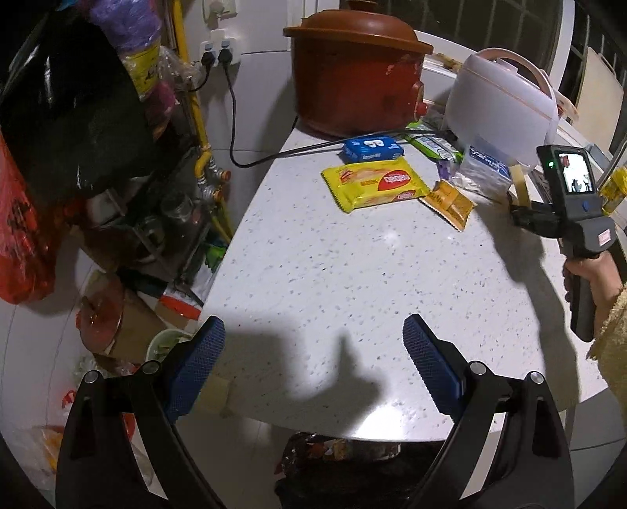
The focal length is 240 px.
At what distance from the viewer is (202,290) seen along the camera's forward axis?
903 mm

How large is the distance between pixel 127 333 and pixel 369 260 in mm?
962

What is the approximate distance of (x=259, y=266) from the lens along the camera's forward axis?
230 mm

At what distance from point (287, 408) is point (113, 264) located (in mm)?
940

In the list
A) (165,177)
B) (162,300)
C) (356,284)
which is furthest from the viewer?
(162,300)

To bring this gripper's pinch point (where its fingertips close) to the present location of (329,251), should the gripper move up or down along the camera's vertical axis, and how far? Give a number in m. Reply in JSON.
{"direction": "up", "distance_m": 0.041}

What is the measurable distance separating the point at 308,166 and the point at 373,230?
132mm

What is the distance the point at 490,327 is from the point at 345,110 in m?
0.336

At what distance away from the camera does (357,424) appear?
0.504ft

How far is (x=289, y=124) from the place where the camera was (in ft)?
1.796

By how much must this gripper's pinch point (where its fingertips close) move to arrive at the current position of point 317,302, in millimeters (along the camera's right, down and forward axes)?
(2, 5, 80)

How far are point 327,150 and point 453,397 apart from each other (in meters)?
0.348

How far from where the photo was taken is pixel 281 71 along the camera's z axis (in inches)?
16.84

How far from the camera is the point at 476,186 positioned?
299mm

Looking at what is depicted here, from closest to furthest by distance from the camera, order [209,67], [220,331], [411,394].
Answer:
[220,331] < [411,394] < [209,67]

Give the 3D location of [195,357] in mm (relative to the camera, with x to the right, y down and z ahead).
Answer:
(-45, 38, 78)

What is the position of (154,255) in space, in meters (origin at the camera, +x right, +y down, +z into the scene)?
(-0.428, -0.004, 0.544)

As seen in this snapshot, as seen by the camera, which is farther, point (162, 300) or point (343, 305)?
point (162, 300)

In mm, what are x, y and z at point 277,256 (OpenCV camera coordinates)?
(-37, -1, 236)

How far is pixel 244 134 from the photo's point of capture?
0.586 metres

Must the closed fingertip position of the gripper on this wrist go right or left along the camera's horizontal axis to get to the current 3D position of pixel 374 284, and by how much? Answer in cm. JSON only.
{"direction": "right", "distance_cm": 5.5}

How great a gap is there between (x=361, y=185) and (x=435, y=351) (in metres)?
0.228

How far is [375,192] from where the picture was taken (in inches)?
10.41

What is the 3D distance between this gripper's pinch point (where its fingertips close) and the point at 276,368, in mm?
80

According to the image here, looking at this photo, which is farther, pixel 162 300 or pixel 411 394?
pixel 162 300

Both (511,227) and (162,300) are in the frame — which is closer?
(511,227)

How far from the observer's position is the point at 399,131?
33.3 centimetres
